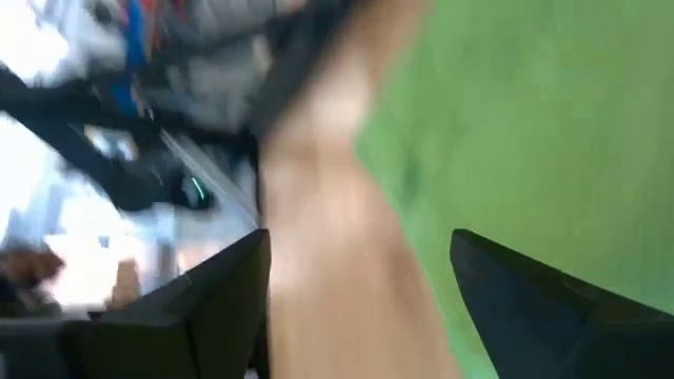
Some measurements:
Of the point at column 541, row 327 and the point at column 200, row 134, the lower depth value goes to the point at column 541, row 327.
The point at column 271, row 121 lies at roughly 411 millimeters from the camera.
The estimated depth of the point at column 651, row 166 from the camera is 102 millimeters.
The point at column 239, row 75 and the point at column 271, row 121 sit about 62 millimeters from each other.
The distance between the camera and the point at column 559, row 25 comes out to 129 millimeters.
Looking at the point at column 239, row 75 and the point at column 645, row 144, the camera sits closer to the point at column 645, row 144.
